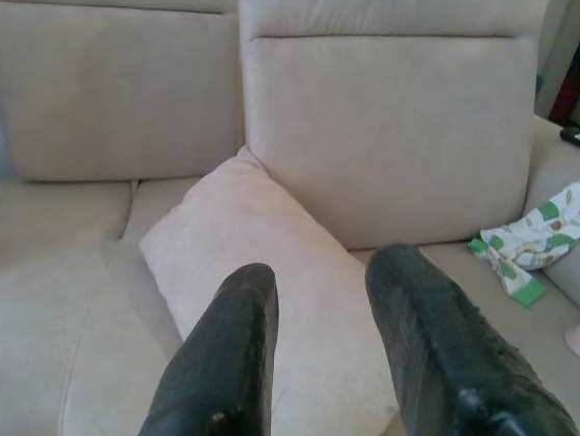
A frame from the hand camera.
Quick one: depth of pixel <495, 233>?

Approximately 83.8 centimetres

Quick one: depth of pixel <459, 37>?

Approximately 79.1 centimetres

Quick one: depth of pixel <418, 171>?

Approximately 81.2 centimetres

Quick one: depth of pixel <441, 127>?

Approximately 80.5 centimetres

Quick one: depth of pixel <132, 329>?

Approximately 63.6 centimetres

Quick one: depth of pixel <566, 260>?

Approximately 78.3 centimetres

